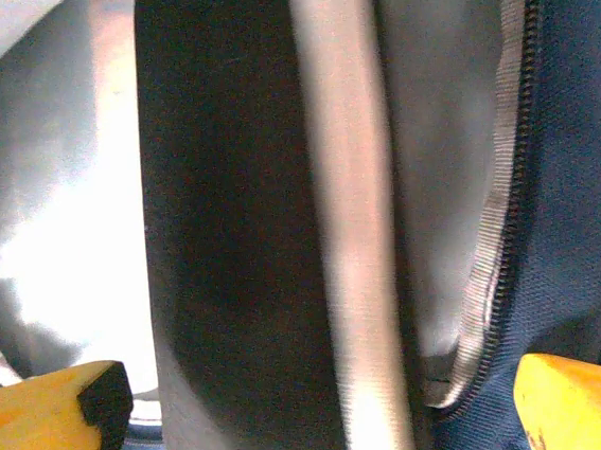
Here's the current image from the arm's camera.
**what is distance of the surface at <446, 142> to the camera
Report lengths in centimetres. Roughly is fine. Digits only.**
10

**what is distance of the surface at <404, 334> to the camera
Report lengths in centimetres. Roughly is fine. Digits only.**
10

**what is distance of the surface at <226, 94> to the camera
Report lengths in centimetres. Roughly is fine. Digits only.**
10

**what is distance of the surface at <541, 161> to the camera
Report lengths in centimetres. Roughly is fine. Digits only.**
9

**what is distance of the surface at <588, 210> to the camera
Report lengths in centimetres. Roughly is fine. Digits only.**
9

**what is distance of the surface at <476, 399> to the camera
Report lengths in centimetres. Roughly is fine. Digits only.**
9

